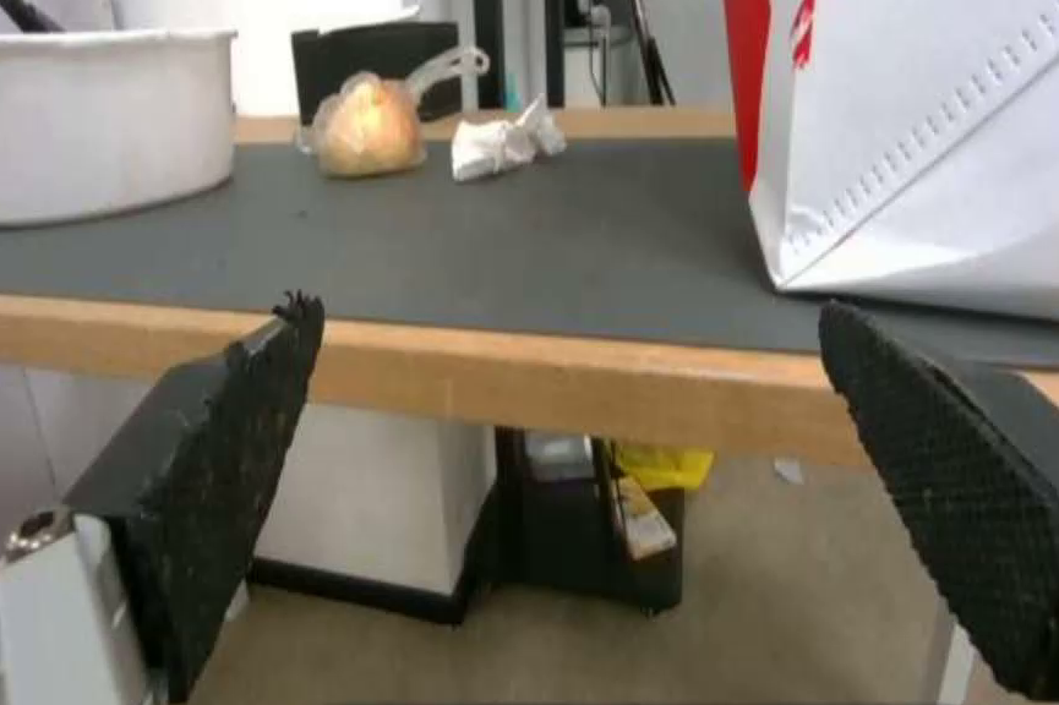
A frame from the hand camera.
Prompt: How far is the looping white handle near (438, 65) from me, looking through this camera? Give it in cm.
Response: The looping white handle near (438, 65) sits about 53.7 centimeters away.

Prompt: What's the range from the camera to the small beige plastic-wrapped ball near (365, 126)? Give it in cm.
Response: It's roughly 47.7 centimeters from the lens.

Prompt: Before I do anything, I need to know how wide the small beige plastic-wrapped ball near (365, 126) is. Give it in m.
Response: About 0.085 meters across.

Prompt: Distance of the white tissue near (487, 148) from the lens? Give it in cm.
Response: Approximately 46.6 centimeters.

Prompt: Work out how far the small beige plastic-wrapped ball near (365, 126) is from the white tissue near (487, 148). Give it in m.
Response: 0.100 meters

